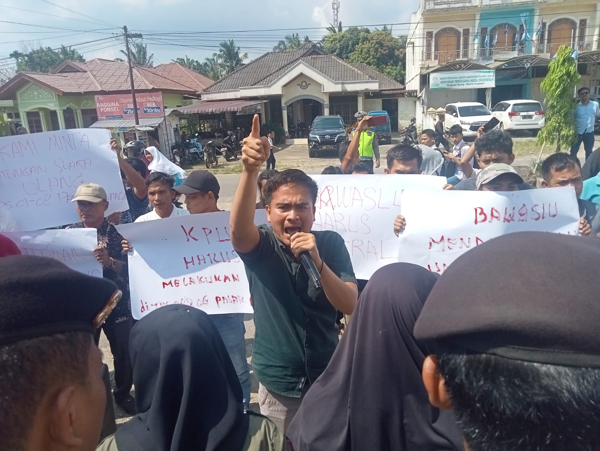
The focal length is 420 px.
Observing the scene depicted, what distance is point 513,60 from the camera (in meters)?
26.3

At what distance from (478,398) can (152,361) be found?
1.06 m

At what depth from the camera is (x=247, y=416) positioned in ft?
4.72

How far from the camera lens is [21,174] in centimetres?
350

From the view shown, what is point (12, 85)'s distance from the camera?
25223 millimetres

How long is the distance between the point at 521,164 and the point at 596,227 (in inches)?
476

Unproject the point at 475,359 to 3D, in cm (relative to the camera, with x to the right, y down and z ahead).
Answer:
(31, 23, 74)

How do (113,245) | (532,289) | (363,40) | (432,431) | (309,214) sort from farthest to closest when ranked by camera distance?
1. (363,40)
2. (113,245)
3. (309,214)
4. (432,431)
5. (532,289)

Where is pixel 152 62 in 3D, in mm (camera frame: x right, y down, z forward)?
(-19567, -21591, 56071)

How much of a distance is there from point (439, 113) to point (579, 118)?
42.7 ft

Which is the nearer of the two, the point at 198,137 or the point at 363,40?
the point at 198,137

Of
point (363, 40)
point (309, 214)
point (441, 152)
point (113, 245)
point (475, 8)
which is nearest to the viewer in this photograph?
point (309, 214)

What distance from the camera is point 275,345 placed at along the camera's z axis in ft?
6.61

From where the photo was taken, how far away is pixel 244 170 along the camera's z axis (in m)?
1.92

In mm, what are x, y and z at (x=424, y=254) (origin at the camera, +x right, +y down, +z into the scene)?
(825, 189, 2812)

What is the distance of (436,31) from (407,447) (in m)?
33.4

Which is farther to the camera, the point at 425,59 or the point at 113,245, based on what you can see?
the point at 425,59

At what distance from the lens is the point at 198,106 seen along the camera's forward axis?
25.8 meters

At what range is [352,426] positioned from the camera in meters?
1.25

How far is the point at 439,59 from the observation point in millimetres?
30394

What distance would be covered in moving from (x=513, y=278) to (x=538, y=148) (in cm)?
1741

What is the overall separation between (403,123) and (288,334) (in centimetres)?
3165

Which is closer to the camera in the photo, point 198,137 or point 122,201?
point 122,201
